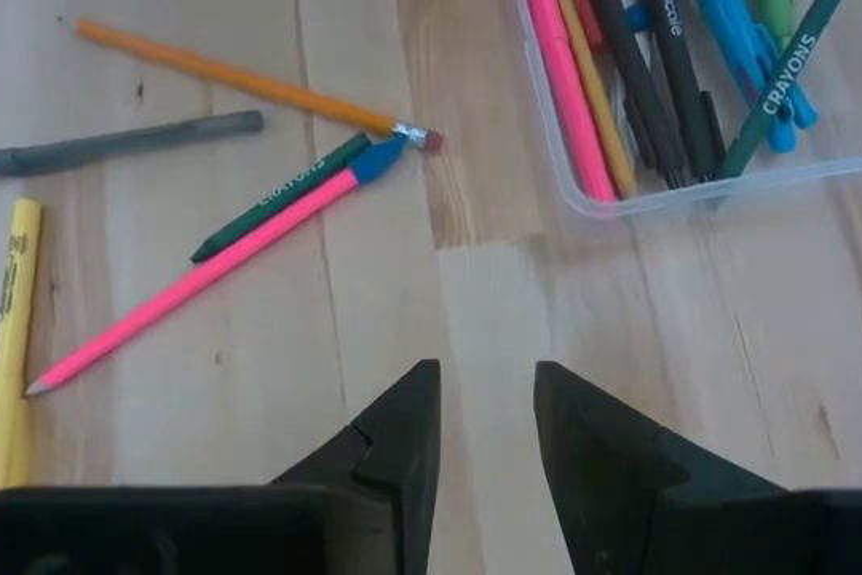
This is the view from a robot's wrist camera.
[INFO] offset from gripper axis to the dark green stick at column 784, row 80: 11.6 centimeters to the right and 6.2 centimeters up
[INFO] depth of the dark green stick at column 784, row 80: 18.9 centimeters
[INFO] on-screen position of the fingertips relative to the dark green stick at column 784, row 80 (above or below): below
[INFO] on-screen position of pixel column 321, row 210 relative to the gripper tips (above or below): above
